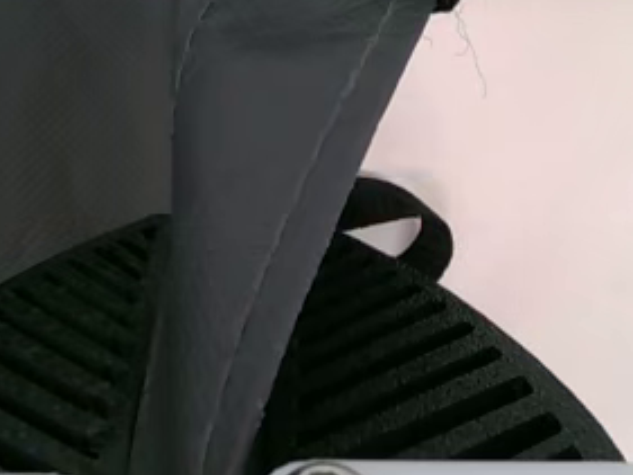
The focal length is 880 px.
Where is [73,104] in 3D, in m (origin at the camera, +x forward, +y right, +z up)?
(0.267, -0.075, 0.041)

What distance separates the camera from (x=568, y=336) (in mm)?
374

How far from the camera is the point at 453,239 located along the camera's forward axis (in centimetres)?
36.7

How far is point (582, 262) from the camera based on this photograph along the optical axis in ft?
1.25

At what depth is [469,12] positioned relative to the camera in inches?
15.21

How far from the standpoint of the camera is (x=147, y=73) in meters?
0.27

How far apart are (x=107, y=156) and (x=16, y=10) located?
0.05 metres

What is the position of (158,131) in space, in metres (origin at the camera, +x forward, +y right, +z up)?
(0.271, -0.049, 0.033)

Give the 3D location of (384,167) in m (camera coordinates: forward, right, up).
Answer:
(0.363, 0.028, 0.029)

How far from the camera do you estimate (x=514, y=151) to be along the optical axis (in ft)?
1.25

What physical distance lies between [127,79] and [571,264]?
209 millimetres

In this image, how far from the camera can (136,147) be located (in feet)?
0.88

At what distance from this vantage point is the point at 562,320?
374 mm

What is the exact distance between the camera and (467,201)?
37.2 centimetres
